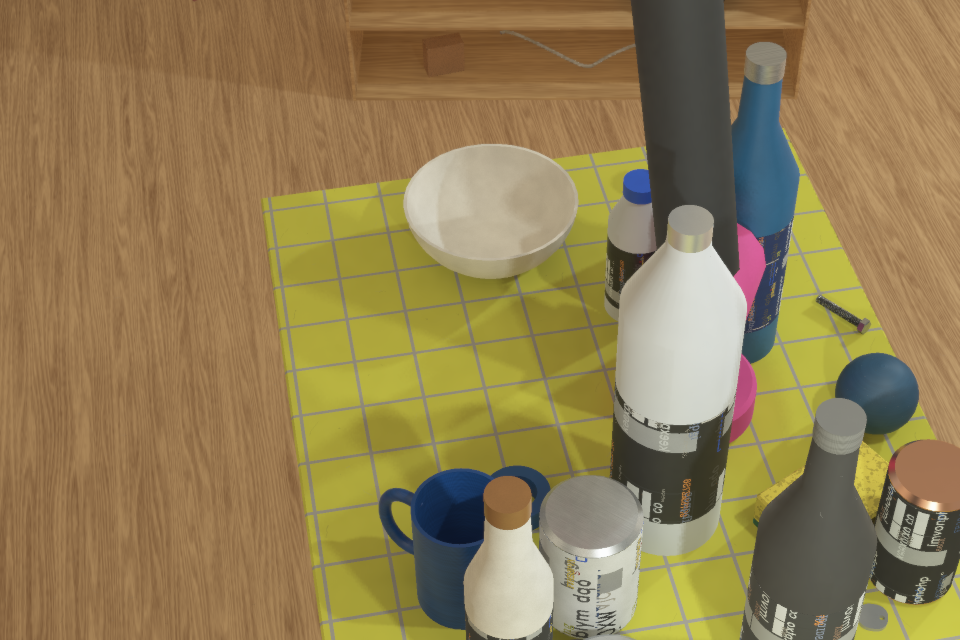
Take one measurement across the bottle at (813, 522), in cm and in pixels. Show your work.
True size ~ 7.2 cm
Edges: (762, 514), (876, 533)
Size in pixels = sqrt((876 - 762)**2 + (533 - 514)**2) = 116 px
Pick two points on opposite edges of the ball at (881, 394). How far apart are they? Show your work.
True size ~ 6.4 cm
Edges: (853, 360), (905, 422)
Size in pixels = sqrt((905 - 853)**2 + (422 - 360)**2) = 81 px
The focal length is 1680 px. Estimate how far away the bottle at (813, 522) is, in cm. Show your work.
Depth = focal length * true size / size in pixels = 1680 * 7.2 / 116 = 104.3 cm
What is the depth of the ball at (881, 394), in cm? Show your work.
Depth = focal length * true size / size in pixels = 1680 * 6.4 / 81 = 132.7 cm
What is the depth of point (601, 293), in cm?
150.2
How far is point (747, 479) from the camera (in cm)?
135.1
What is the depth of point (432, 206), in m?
1.551
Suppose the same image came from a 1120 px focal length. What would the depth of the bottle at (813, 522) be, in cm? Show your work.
Depth = focal length * true size / size in pixels = 1120 * 7.2 / 116 = 69.5 cm
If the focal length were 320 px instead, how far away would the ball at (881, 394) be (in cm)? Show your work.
Depth = focal length * true size / size in pixels = 320 * 6.4 / 81 = 25.3 cm
